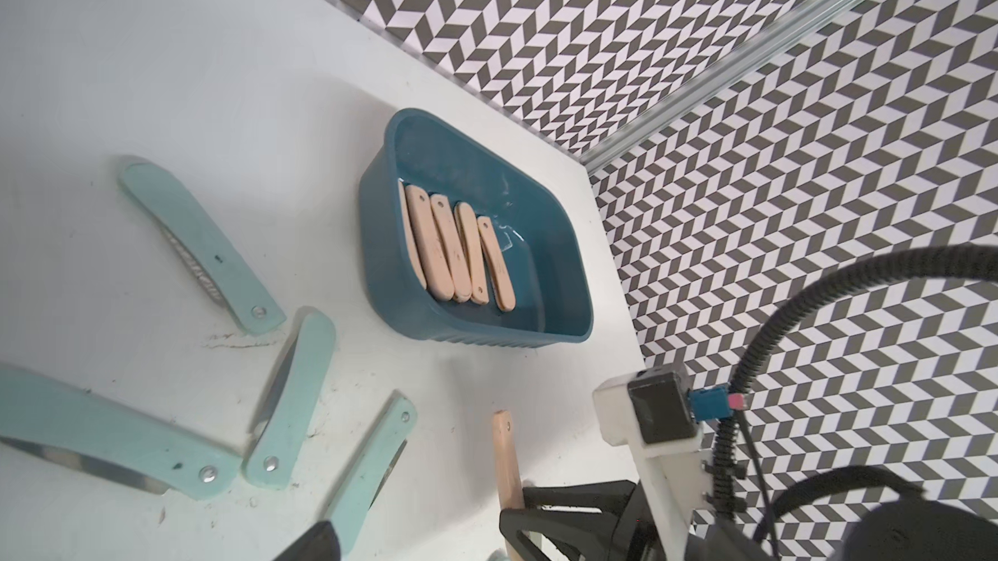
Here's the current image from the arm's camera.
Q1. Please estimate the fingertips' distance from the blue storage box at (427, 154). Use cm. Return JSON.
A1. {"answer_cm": 30.5}

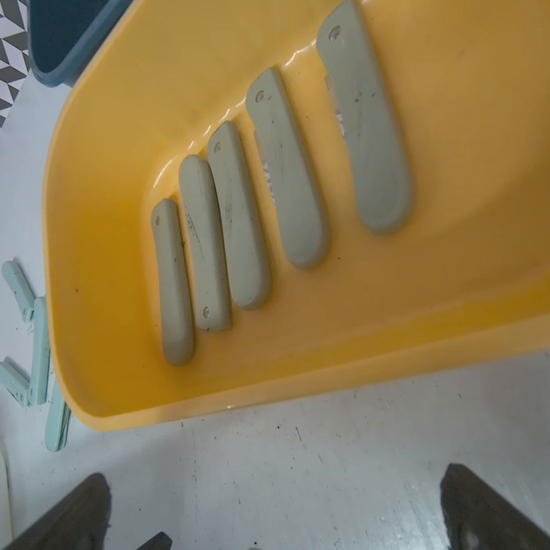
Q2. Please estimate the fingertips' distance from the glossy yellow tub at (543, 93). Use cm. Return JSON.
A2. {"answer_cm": 14.9}

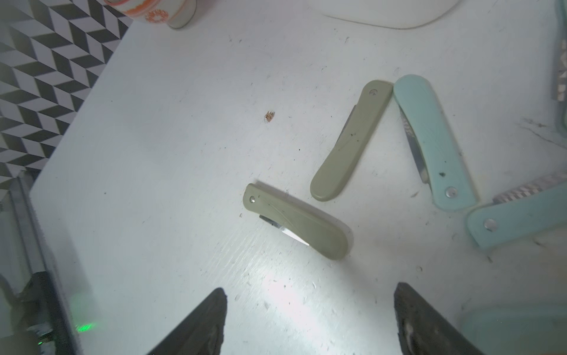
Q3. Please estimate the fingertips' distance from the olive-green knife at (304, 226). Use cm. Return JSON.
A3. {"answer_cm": 6.6}

